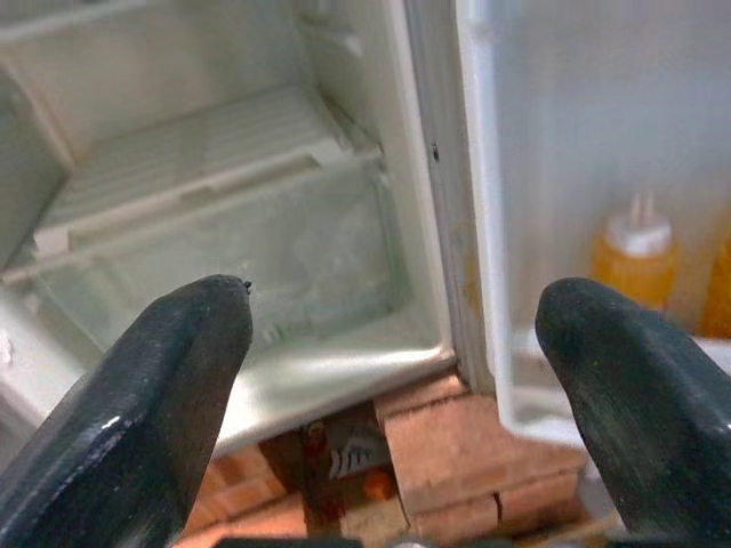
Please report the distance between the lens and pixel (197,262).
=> 494 millimetres
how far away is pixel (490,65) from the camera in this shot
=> 235 millimetres
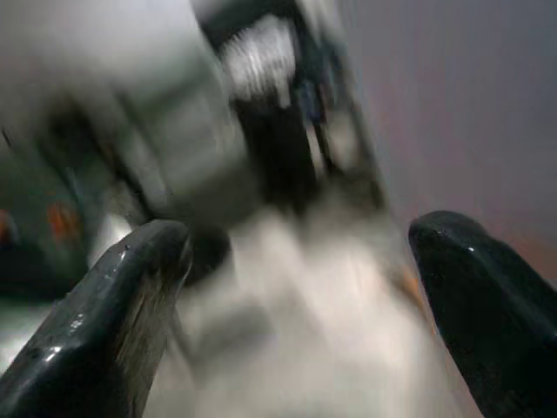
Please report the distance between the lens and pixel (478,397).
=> 74 millimetres
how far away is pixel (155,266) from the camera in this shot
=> 76 millimetres
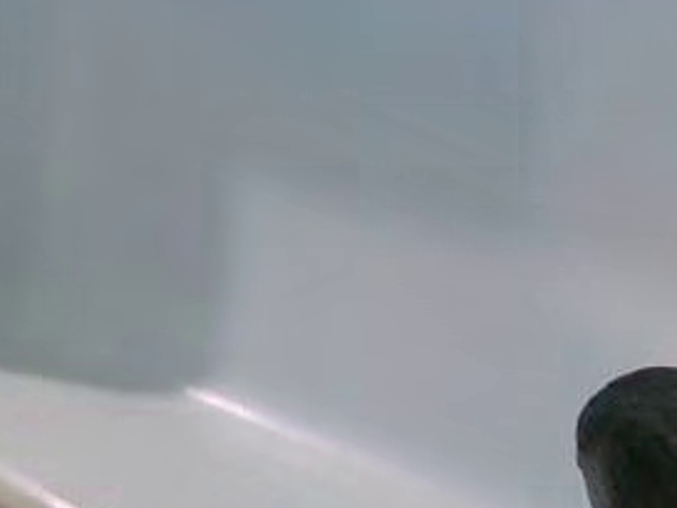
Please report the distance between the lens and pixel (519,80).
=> 212 millimetres
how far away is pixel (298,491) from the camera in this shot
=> 224 millimetres
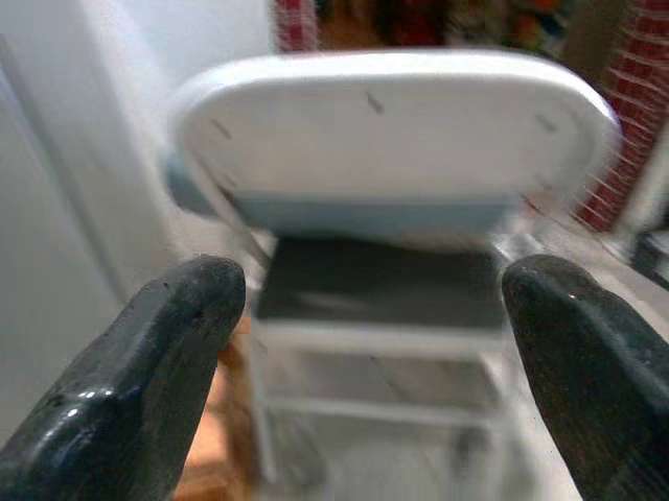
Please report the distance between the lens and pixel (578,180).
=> 415 millimetres
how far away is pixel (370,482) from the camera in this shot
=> 837 millimetres
